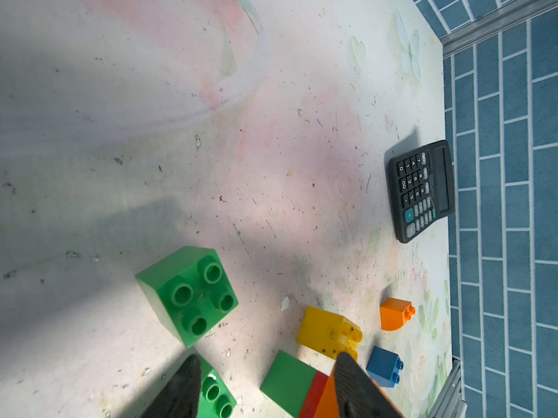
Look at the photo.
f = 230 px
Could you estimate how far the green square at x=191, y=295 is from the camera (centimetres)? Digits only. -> 9.9
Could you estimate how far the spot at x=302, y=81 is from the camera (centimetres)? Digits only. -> 22.6
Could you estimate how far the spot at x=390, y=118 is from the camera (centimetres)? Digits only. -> 36.0
